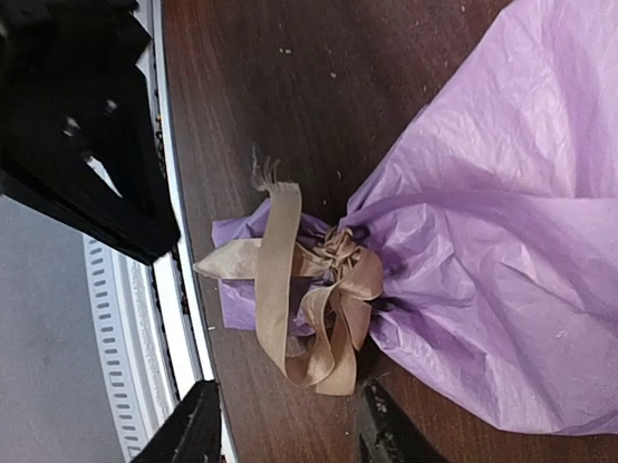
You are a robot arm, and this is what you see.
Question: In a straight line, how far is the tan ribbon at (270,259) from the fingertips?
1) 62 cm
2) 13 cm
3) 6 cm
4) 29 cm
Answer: 2)

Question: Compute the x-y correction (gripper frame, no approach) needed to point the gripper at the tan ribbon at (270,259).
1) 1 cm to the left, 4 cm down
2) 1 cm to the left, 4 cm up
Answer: 1)

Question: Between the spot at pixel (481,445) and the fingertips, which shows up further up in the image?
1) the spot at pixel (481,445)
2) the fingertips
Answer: 2)

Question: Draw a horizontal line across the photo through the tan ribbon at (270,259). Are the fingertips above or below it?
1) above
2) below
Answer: 2)

